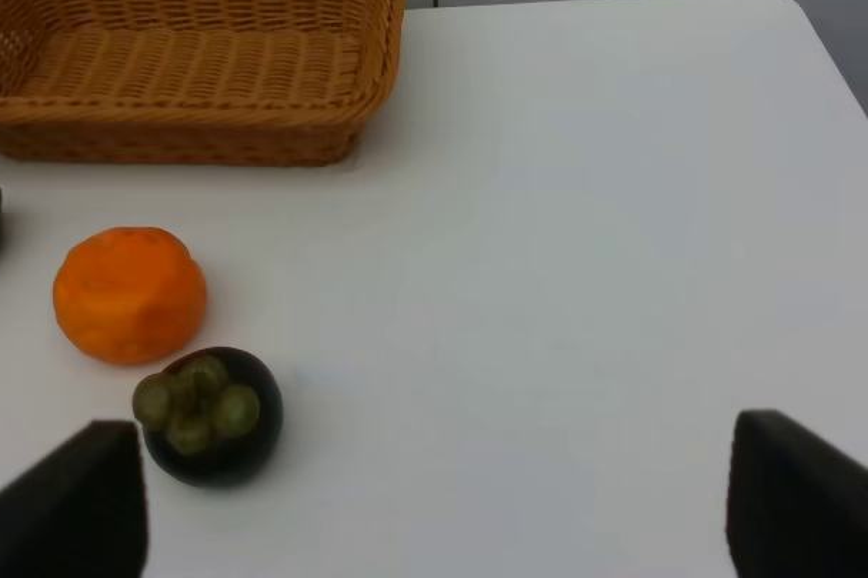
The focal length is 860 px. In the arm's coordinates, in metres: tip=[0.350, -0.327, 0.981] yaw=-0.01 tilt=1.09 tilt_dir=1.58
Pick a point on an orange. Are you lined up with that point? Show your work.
Orange: pixel (130, 297)
Where the gripper would land if lowered vertically: below the picture
Error right in the picture ~ -0.149 m
Error up in the picture ~ 0.198 m
Picture right, in the arm's axes = (cos(yaw), sin(yaw)) = (cos(-0.01), sin(-0.01)) = (1.000, -0.010)
Picture up, in the arm's axes = (-sin(yaw), cos(yaw)) = (0.010, 1.000)
Move = error right * picture right + error up * picture up = -0.149 * (1.000, -0.010) + 0.198 * (0.010, 1.000) = (-0.147, 0.199) m
Target = tip + move = (0.350, -0.327) + (-0.147, 0.199) = (0.203, -0.128) m
Length of the move = sqrt((-0.147)**2 + 0.199**2) = 0.247 m
Lined up (within 0.02 m)? 0.247 >= 0.02, so no
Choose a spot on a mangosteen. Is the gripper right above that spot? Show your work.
Mangosteen: pixel (213, 417)
Where the gripper would land if lowered vertically: below the picture
Error right in the picture ~ -0.097 m
Error up in the picture ~ 0.129 m
Picture right, in the arm's axes = (cos(yaw), sin(yaw)) = (cos(-0.01), sin(-0.01)) = (1.000, -0.010)
Picture up, in the arm's axes = (-sin(yaw), cos(yaw)) = (0.010, 1.000)
Move = error right * picture right + error up * picture up = -0.097 * (1.000, -0.010) + 0.129 * (0.010, 1.000) = (-0.096, 0.130) m
Target = tip + move = (0.350, -0.327) + (-0.096, 0.130) = (0.254, -0.197) m
Length of the move = sqrt((-0.096)**2 + 0.130**2) = 0.162 m
Lined up (within 0.02 m)? 0.162 >= 0.02, so no
